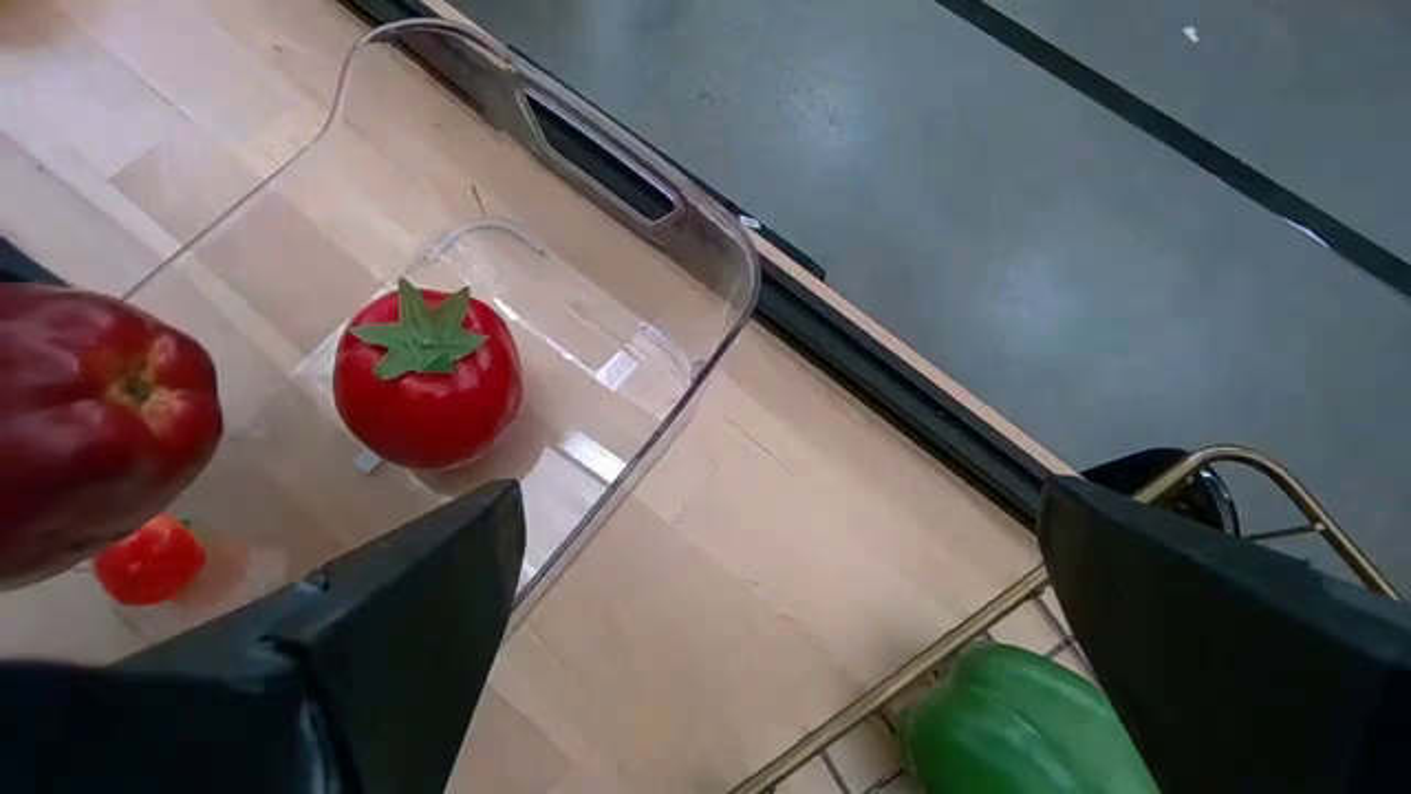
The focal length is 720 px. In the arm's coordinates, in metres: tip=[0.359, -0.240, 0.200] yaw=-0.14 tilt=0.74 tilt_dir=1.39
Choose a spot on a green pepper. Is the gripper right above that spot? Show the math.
Green pepper: at (1010, 731)
Spot straight below the gripper: (709, 619)
Offset right in the picture ≈ 0.095 m
Offset up in the picture ≈ -0.039 m
Picture right, in the arm's axes = (cos(yaw), sin(yaw)) = (cos(-0.14), sin(-0.14)) = (0.990, -0.140)
Picture up, in the arm's axes = (-sin(yaw), cos(yaw)) = (0.140, 0.990)
Move = offset right * picture right + offset up * picture up = 0.095 * (0.990, -0.140) + (-0.039) * (0.140, 0.990) = (0.089, -0.052) m
Goal = tip + move = (0.359, -0.240) + (0.089, -0.052) = (0.448, -0.292) m
Distance to move = sqrt(0.089^2 + (-0.052)^2) = 0.103 m
Lined up (within 0.02 m)? 0.103 >= 0.02, so no
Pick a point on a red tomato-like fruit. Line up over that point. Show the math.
Red tomato-like fruit: at (428, 387)
Spot straight below the gripper: (709, 619)
Offset right in the picture ≈ -0.104 m
Offset up in the picture ≈ 0.073 m
Picture right, in the arm's axes = (cos(yaw), sin(yaw)) = (cos(-0.14), sin(-0.14)) = (0.990, -0.140)
Picture up, in the arm's axes = (-sin(yaw), cos(yaw)) = (0.140, 0.990)
Move = offset right * picture right + offset up * picture up = -0.104 * (0.990, -0.140) + 0.073 * (0.140, 0.990) = (-0.093, 0.087) m
Goal = tip + move = (0.359, -0.240) + (-0.093, 0.087) = (0.266, -0.153) m
Distance to move = sqrt((-0.093)^2 + 0.087^2) = 0.127 m
Lined up before moving (within 0.02 m)? 0.127 >= 0.02, so no
